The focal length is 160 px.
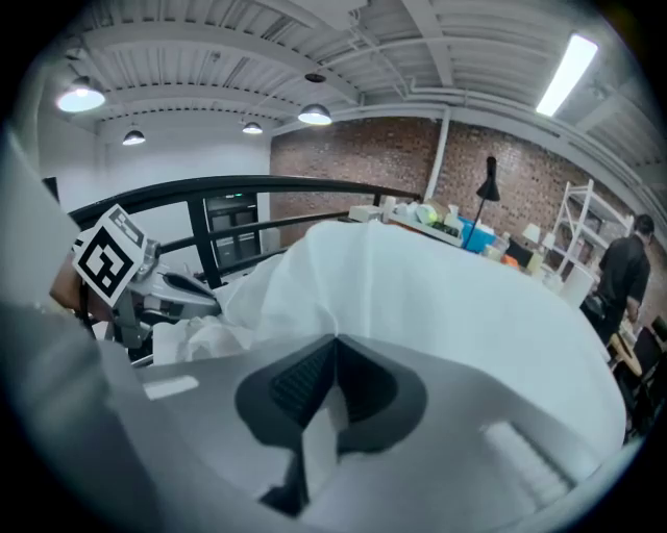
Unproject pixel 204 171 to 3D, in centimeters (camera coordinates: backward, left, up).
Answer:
(-362.7, 405.0, 273.8)

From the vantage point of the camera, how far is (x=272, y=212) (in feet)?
19.923

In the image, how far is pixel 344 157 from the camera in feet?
10.648

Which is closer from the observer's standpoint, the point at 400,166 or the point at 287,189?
the point at 287,189

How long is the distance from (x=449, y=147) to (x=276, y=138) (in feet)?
18.091

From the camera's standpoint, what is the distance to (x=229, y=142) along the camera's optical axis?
12.344 feet

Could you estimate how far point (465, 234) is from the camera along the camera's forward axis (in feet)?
2.561

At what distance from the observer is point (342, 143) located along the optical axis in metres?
3.155

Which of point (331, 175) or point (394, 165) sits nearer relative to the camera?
point (394, 165)

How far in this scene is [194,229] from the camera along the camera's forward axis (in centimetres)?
47.5

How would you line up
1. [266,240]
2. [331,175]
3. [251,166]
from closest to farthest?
[331,175], [251,166], [266,240]

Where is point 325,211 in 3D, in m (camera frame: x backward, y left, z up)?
(-4.098, 0.264, 1.280)

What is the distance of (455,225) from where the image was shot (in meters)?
0.659

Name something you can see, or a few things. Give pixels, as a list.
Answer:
- person (626, 271)

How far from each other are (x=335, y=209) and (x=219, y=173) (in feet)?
13.326

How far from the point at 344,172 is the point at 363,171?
51.3cm

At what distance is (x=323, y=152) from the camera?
357.7 centimetres

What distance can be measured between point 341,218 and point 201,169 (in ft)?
17.899
